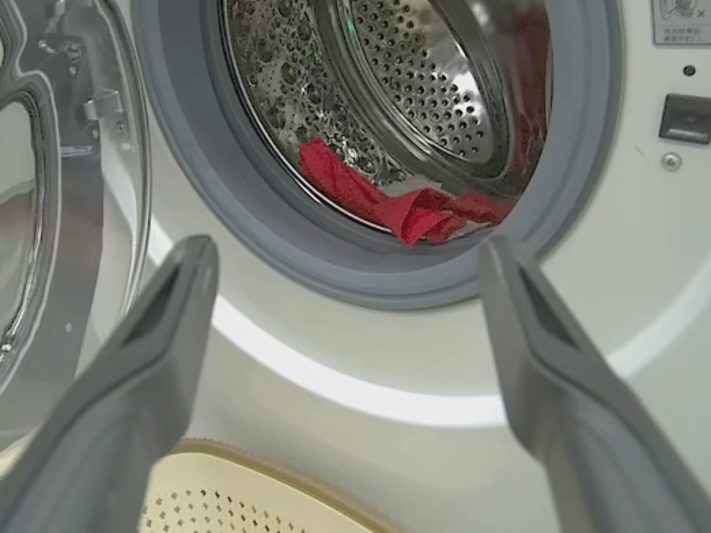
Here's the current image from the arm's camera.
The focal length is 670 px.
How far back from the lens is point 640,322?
Approx. 33.4 centimetres.
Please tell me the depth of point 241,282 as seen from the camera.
Approx. 48.9 centimetres.
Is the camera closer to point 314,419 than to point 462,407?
No.
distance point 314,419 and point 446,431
Approx. 10.7 centimetres.
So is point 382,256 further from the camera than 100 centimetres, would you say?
No.
